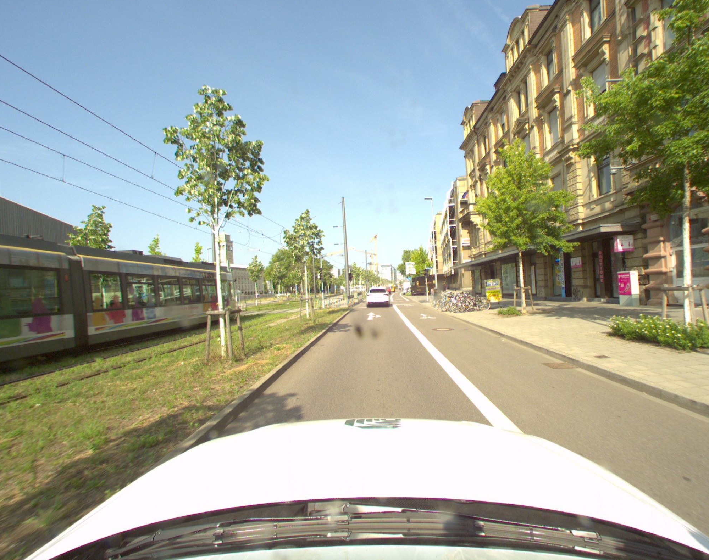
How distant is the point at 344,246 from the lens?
1235 inches

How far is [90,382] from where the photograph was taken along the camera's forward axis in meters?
6.77

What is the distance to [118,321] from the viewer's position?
11.9 meters

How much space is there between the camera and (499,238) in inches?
568

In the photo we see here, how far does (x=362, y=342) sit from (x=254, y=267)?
111 ft

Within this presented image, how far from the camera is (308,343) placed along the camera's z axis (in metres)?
8.94

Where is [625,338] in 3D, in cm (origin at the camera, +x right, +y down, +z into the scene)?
(620, 133, 757)

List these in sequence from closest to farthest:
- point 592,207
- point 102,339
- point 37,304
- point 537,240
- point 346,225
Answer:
point 37,304 < point 102,339 < point 537,240 < point 592,207 < point 346,225

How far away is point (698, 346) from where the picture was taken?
6.22 m

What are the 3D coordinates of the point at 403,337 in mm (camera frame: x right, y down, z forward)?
(1512, 1744, 10428)

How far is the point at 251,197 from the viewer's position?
767 cm

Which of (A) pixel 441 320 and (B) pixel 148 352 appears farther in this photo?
(A) pixel 441 320

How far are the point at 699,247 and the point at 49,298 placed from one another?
20.4 metres

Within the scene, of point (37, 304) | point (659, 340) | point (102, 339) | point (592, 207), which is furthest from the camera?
point (592, 207)

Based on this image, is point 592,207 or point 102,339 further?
point 592,207

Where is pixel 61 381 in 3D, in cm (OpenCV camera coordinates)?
(-592, 204, 720)

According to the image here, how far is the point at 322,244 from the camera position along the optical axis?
59.3 ft

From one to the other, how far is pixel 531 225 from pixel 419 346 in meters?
9.14

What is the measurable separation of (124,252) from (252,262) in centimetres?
2882

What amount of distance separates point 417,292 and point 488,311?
1453 inches

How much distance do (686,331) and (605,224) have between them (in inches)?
354

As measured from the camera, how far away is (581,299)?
17791 mm

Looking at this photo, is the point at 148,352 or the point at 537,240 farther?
the point at 537,240
